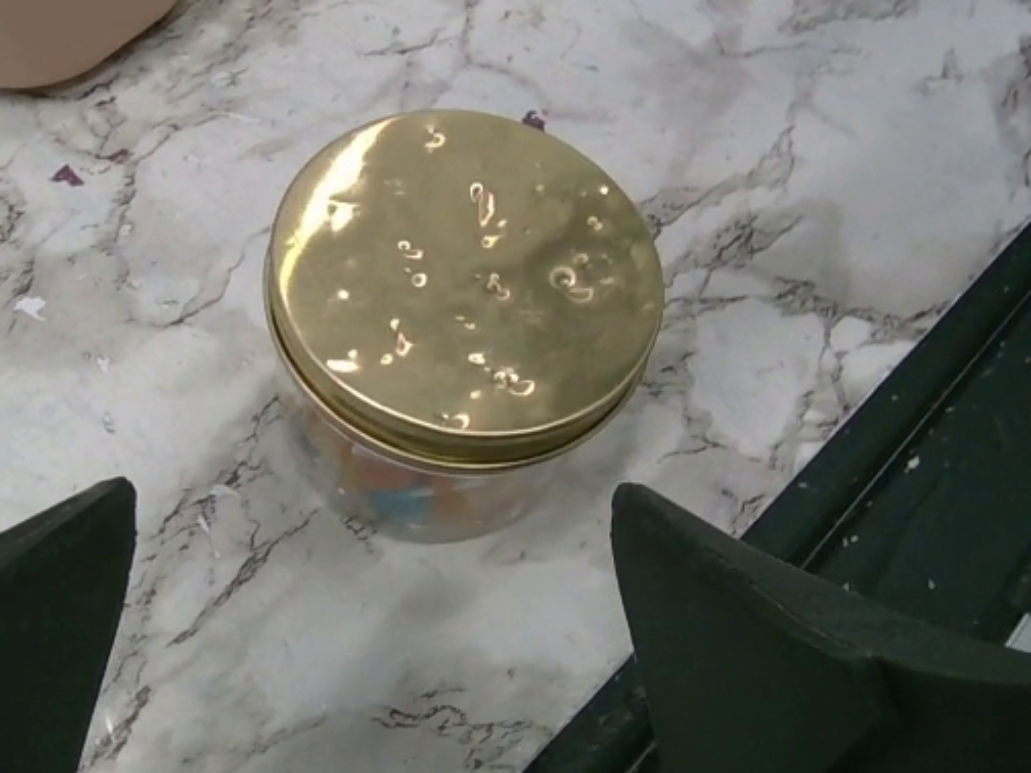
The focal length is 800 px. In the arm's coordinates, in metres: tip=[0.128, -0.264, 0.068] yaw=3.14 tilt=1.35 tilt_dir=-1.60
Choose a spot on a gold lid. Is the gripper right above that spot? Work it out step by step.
Gold lid: pixel (467, 283)
Going straight down, the gripper lands at: (349, 582)
Gap right in the image ≈ 0.018 m
Gap up in the image ≈ 0.044 m
Image right, in the arm's axes = (cos(yaw), sin(yaw)) = (cos(3.14), sin(3.14)) = (-1.000, 0.002)
Image up, in the arm's axes = (-sin(yaw), cos(yaw)) = (-0.002, -1.000)
Move = gap right · image right + gap up · image up = 0.018 · (-1.000, 0.002) + 0.044 · (-0.002, -1.000) = (-0.018, -0.044) m
New position = tip + move = (0.128, -0.264) + (-0.018, -0.044) = (0.110, -0.308) m
Length of the move = √((-0.018)² + (-0.044)²) = 0.048 m
Lined up (within 0.02 m)? 0.048 ≥ 0.02, so no
